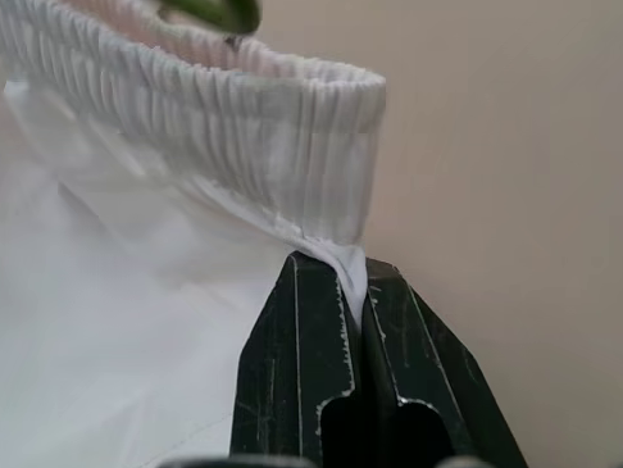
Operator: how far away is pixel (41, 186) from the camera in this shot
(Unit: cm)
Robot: It's about 17.8cm away.
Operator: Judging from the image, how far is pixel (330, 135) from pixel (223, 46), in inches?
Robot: Roughly 1.0in in a straight line.
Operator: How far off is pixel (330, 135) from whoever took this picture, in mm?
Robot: I'd estimate 76mm.
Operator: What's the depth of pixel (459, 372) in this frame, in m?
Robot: Its depth is about 0.063m.
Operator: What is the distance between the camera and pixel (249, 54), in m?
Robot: The depth is 0.081m.
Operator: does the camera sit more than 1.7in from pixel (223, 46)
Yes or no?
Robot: yes
